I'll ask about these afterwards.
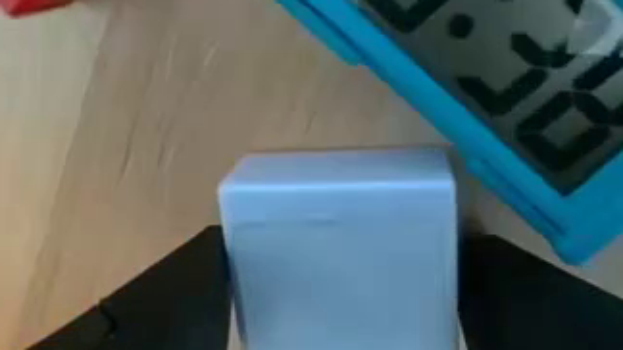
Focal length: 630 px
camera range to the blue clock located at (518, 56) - 7.4 centimeters
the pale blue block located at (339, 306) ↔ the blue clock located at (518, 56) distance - 4.1 centimeters
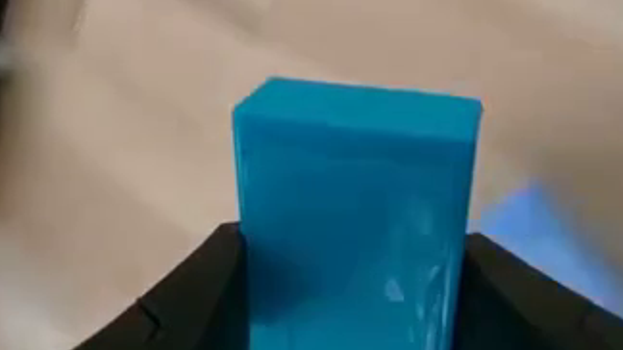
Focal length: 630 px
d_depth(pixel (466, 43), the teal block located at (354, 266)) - 13.4 centimeters
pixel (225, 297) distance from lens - 7.7 centimeters
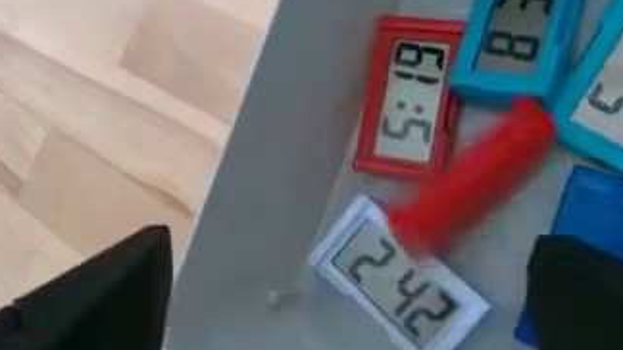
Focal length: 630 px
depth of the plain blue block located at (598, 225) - 19.9 centimeters
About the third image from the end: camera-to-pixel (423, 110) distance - 7.7 centimeters
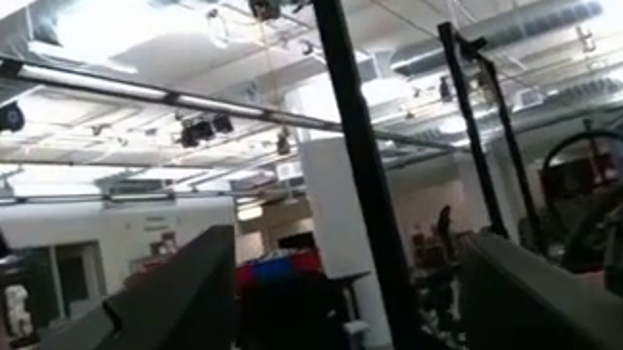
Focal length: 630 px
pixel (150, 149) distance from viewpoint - 536.7 centimeters
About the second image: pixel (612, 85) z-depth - 20.7 centimeters
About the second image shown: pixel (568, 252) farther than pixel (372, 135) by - 10.6 centimeters
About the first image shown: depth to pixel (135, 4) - 8.8 centimeters
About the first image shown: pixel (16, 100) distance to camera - 9.6 centimeters
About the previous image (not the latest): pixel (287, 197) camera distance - 23.0 centimeters
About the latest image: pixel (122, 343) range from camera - 6.5 centimeters
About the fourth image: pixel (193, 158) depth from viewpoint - 545.1 centimeters
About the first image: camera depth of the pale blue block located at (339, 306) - 8.9 centimeters
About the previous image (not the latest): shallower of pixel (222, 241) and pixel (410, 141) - Pixel (222, 241)
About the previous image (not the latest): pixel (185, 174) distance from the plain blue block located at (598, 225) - 17.8 centimeters
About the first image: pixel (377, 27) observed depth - 7.5 centimeters
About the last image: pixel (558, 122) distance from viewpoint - 556.1 centimeters
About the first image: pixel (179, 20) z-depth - 8.8 centimeters
